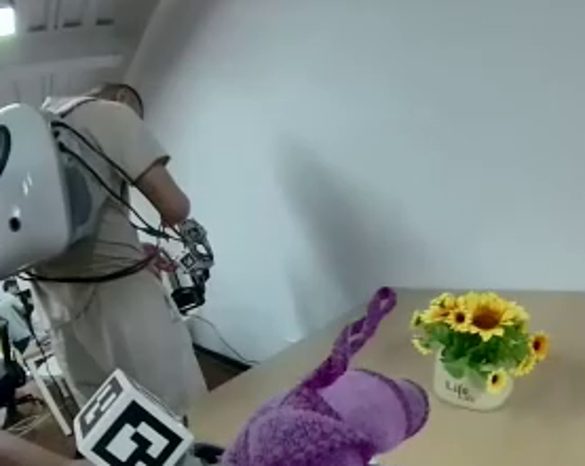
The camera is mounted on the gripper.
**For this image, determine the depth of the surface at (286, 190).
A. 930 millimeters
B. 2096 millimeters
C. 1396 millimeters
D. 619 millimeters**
C

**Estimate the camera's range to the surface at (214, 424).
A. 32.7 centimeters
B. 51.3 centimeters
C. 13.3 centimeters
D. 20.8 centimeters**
B

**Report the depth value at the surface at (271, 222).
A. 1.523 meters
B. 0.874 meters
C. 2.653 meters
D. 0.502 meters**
A

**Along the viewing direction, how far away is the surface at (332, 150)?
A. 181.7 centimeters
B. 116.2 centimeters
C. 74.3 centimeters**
B

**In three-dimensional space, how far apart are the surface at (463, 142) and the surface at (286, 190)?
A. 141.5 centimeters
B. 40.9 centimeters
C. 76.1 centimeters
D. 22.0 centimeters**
C

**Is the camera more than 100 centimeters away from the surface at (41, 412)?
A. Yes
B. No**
A

